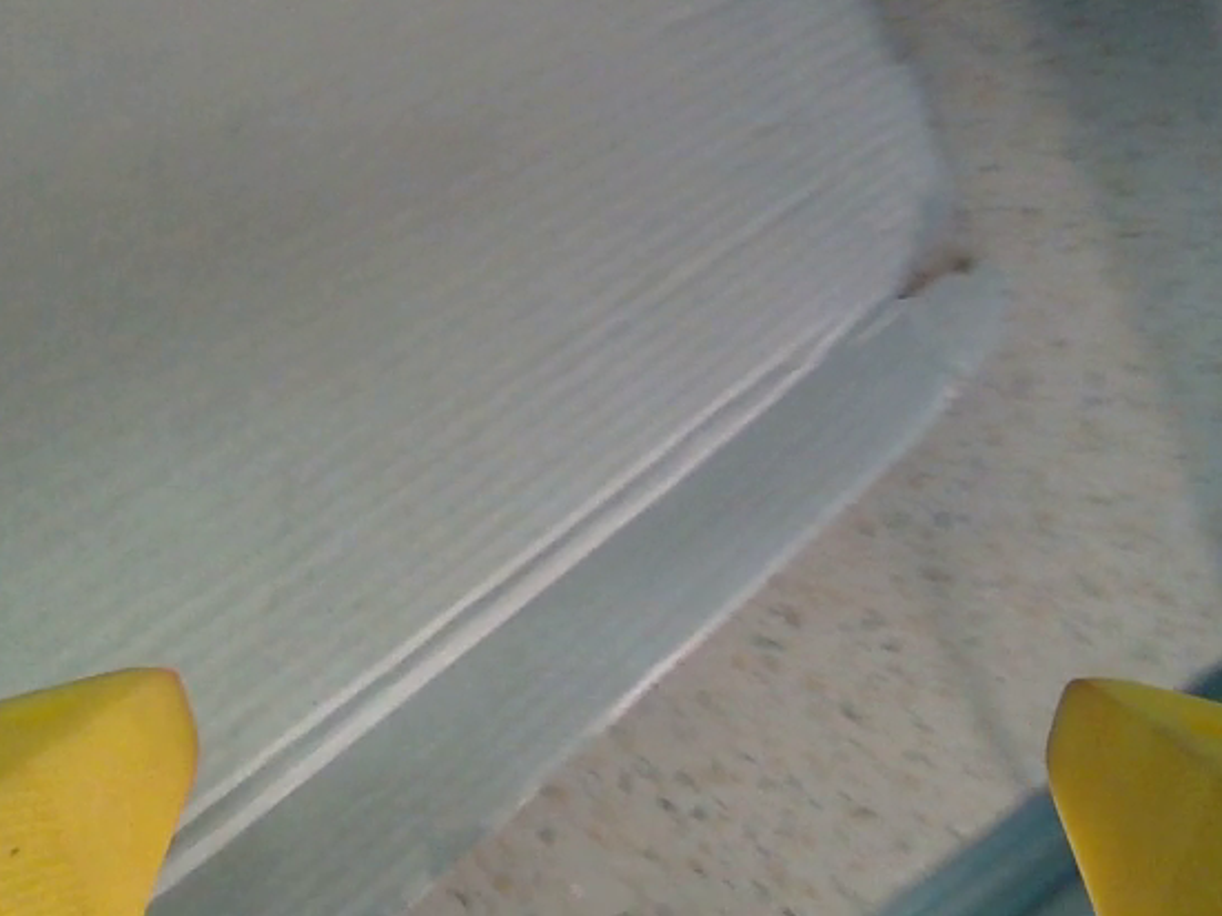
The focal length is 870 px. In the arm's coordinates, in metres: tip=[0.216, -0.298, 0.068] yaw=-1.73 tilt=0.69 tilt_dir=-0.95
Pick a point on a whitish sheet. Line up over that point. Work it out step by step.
Whitish sheet: pixel (387, 273)
Spot straight below the gripper: (441, 608)
Offset right in the image ≈ -0.009 m
Offset up in the image ≈ 0.054 m
Image right, in the arm's axes = (cos(yaw), sin(yaw)) = (cos(-1.73), sin(-1.73)) = (-0.159, -0.987)
Image up, in the arm's axes = (-sin(yaw), cos(yaw)) = (0.987, -0.159)
Move = offset right × image right + offset up × image up = -0.009 × (-0.159, -0.987) + 0.054 × (0.987, -0.159) = (0.055, 0.000) m
Goal = tip + move = (0.216, -0.298) + (0.055, 0.000) = (0.271, -0.298) m
Length of the move = √(0.055² + 0.000²) = 0.055 m
Already lined up (within 0.02 m)? 0.055 ≥ 0.02, so no
